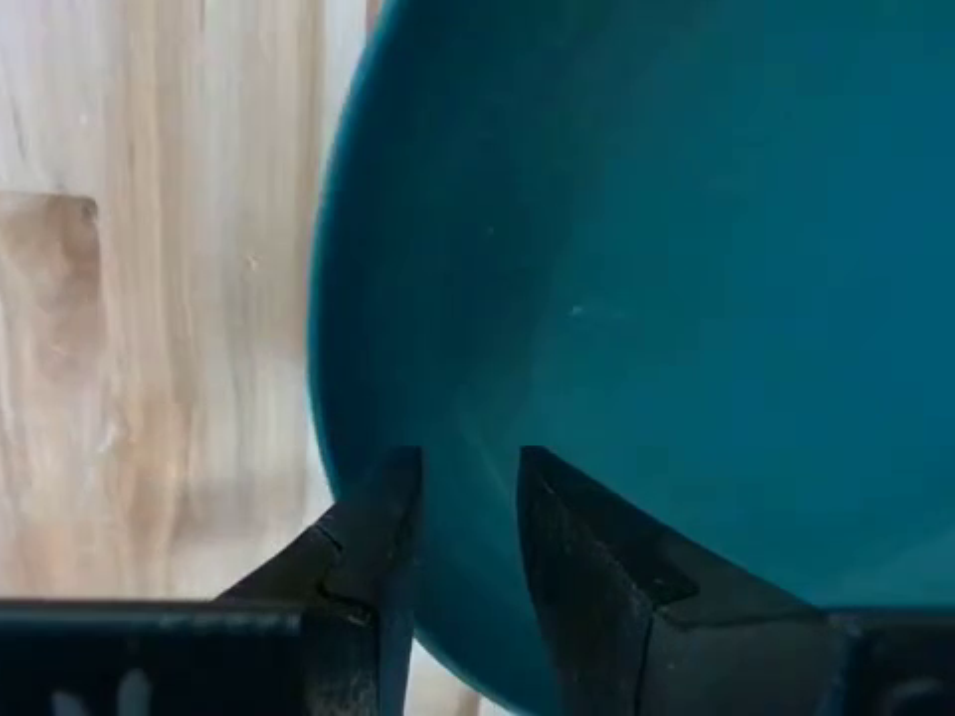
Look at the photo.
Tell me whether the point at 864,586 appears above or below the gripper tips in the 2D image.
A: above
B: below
B: below
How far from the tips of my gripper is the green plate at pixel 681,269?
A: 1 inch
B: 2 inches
B: 2 inches
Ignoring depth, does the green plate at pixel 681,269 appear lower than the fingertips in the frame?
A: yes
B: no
B: no
